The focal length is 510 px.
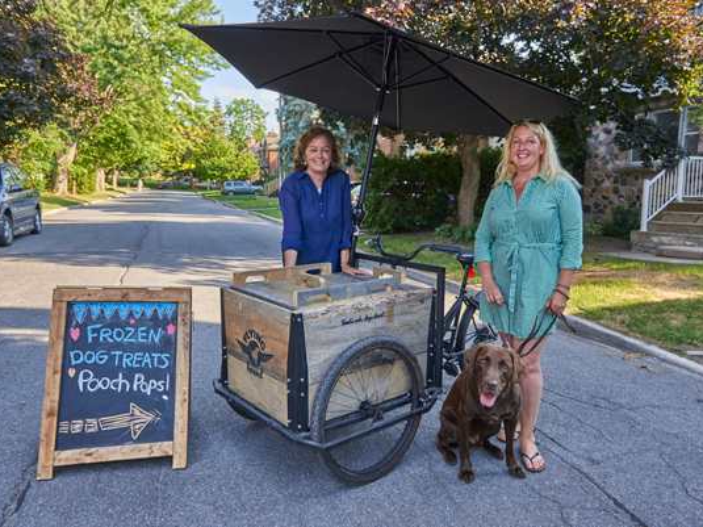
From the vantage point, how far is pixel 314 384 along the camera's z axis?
8.52 ft

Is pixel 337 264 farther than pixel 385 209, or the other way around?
pixel 385 209

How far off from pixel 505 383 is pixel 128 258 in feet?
32.6

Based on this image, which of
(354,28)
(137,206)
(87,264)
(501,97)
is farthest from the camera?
(137,206)

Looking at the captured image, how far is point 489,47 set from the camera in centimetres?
1034

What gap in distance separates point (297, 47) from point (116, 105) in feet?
99.0

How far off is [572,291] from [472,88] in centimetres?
489

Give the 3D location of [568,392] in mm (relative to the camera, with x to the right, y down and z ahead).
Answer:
(1813, 1077, 4249)

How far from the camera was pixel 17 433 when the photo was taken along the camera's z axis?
3438 mm

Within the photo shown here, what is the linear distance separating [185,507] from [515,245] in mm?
2296

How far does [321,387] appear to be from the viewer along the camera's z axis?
101 inches

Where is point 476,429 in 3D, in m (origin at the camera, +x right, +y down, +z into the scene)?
(0.72, 0.95, 2.94)

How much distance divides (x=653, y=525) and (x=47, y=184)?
4444 centimetres

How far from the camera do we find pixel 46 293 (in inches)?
292

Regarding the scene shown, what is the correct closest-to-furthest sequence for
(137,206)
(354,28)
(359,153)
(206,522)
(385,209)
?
(206,522)
(354,28)
(385,209)
(359,153)
(137,206)

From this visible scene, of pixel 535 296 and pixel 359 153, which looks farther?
pixel 359 153

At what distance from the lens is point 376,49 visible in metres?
3.66

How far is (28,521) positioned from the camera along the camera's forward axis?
254 centimetres

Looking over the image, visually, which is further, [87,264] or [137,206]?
[137,206]

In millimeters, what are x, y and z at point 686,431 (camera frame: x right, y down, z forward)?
(2355, 1182, 3547)

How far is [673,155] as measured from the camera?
10.4 m

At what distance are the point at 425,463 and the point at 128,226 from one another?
1702 cm

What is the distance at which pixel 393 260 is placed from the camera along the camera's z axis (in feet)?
11.6
